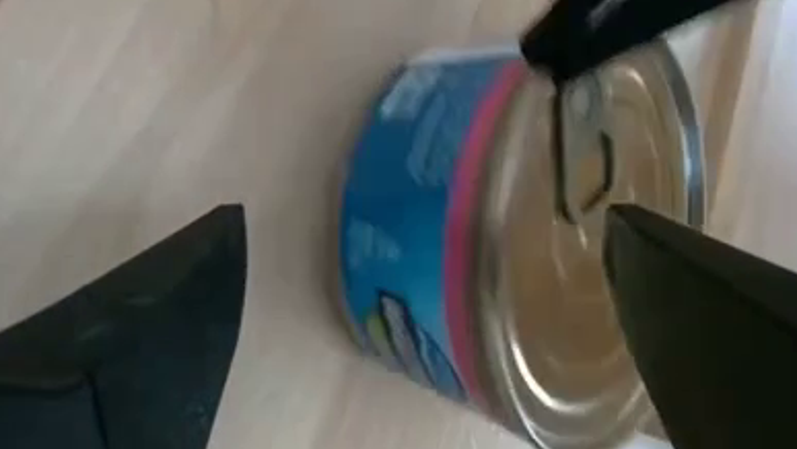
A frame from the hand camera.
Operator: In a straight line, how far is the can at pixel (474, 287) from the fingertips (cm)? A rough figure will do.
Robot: 1
